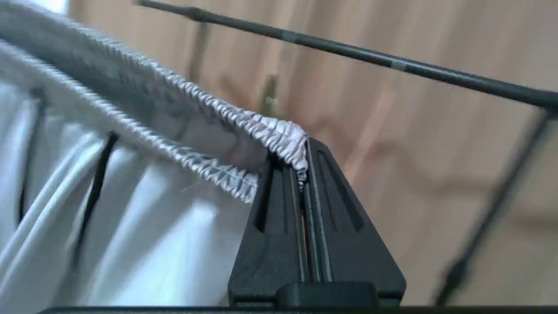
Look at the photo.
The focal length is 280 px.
Please report the distance between the lens and the point at (417, 177).
(A) 68.9 centimetres
(B) 24.9 centimetres
(C) 41.5 centimetres
-> A
distance from camera to the point at (390, 133)?
(A) 107.2 centimetres
(B) 70.2 centimetres
(C) 45.9 centimetres
-> B
The point at (275, 51) and the point at (412, 44): which one is nearer to the camera?
(A) the point at (412, 44)
(B) the point at (275, 51)
-> A
Check: the point at (458, 289) nearer than 200 centimetres to camera?
(A) No
(B) Yes
-> B
distance from camera to the point at (410, 245)?
(A) 195.1 centimetres
(B) 71.6 centimetres
(C) 118.2 centimetres
(D) 43.4 centimetres
-> B
